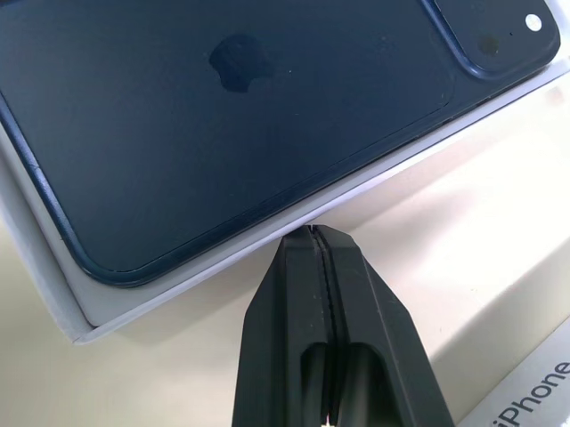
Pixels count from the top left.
**Question:** Please verify whether the lens is less than 40 millimeters from the spot at x=136, y=203. Answer yes or no.
**Answer:** No

**Question:** Is the spot at x=508, y=187 or the spot at x=142, y=270 the nearer one? Reply in plain English.
**Answer:** The spot at x=142, y=270 is closer to the camera.

**Question:** Determine whether the spot at x=142, y=87 is positioned farther from the camera than the spot at x=536, y=270. Answer yes or no.
**Answer:** No

**Question:** Is it more than 60 millimeters from the camera to the spot at x=118, y=116? Answer yes or no.
**Answer:** Yes

